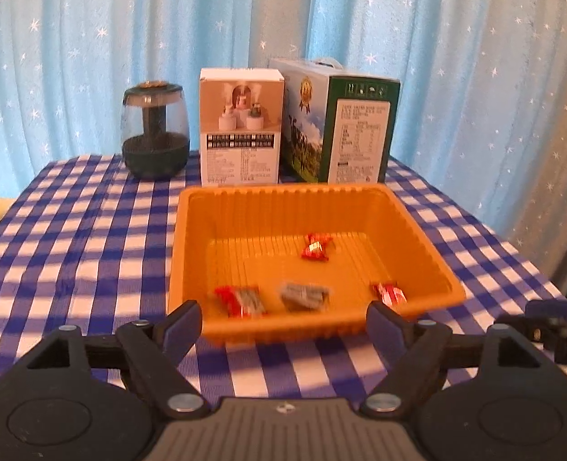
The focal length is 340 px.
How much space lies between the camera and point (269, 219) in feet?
1.428

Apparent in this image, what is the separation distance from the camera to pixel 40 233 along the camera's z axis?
0.407 meters

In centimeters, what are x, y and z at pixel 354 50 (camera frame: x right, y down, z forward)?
(16.6, -41.9, 69.7)

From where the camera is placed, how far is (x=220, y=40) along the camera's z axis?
758 millimetres

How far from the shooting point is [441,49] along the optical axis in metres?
0.718

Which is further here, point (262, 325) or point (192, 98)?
point (192, 98)

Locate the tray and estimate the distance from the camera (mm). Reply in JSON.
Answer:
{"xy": [407, 218], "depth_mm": 395}

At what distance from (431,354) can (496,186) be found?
104.4 centimetres

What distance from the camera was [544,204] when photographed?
98.6 cm

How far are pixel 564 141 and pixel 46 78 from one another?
1.665 metres

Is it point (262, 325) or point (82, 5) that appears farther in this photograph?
point (82, 5)

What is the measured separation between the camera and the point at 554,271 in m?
1.010

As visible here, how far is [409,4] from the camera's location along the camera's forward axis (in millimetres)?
615

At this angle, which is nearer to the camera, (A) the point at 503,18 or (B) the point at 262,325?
(B) the point at 262,325

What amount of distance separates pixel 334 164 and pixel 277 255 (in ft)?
0.613

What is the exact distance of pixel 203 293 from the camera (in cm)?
33.9

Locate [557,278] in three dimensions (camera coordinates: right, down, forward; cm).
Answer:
(111.6, 20.2, 102.9)

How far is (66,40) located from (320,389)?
3.198ft
